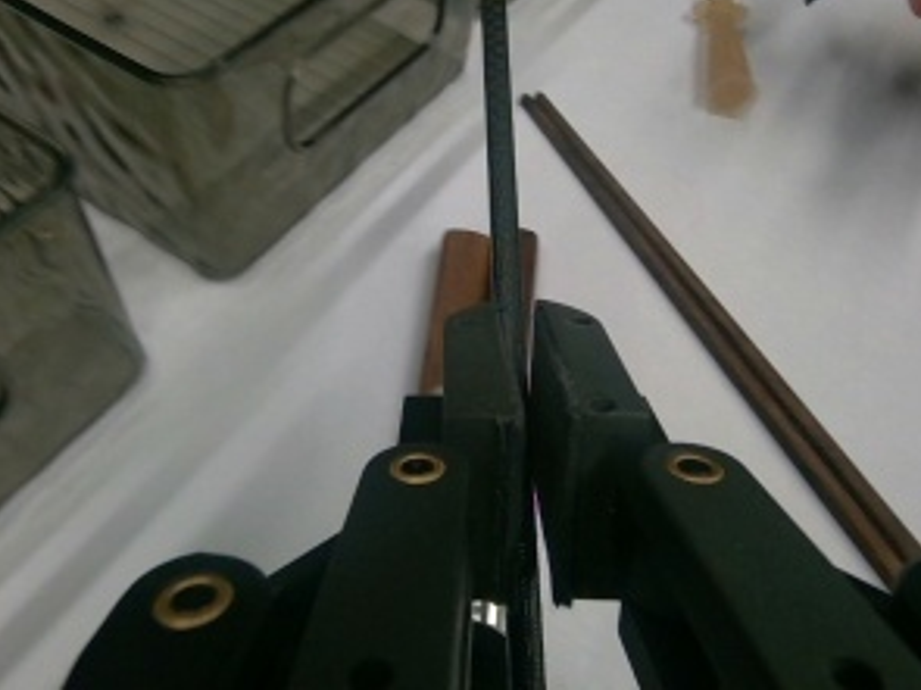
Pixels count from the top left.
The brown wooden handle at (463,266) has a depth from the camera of 215 millimeters.
